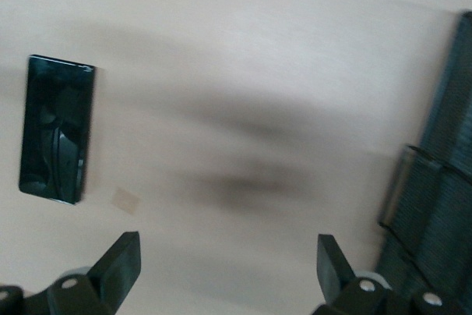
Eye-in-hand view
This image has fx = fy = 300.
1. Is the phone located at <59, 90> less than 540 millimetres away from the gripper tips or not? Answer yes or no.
yes
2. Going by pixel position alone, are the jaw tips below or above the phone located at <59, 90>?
below
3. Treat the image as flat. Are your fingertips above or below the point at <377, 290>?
above
